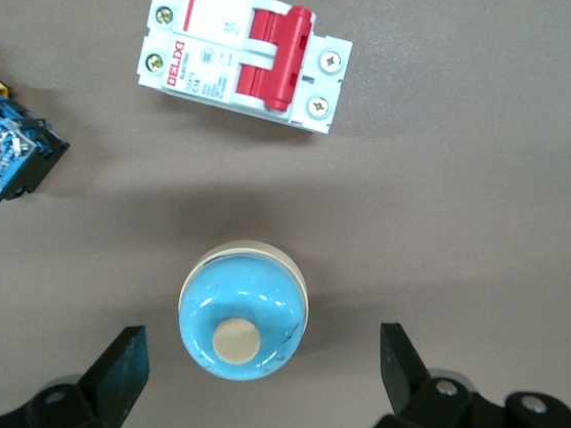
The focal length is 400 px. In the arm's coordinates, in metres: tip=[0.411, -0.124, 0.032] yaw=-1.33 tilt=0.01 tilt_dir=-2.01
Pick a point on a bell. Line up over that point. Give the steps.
Bell: at (244, 309)
Going straight down, the gripper lands at: (264, 327)
Offset right in the picture ≈ -0.009 m
Offset up in the picture ≈ 0.007 m
Picture right, in the arm's axes = (cos(yaw), sin(yaw)) = (cos(-1.33), sin(-1.33)) = (0.238, -0.971)
Picture up, in the arm's axes = (-sin(yaw), cos(yaw)) = (0.971, 0.238)
Move = offset right × picture right + offset up × picture up = -0.009 × (0.238, -0.971) + 0.007 × (0.971, 0.238) = (0.005, 0.010) m
New position = tip + move = (0.411, -0.124) + (0.005, 0.010) = (0.416, -0.114) m
Length of the move = √(0.005² + 0.010²) = 0.011 m
Lined up to begin with (within 0.02 m)? 0.011 < 0.02, so yes
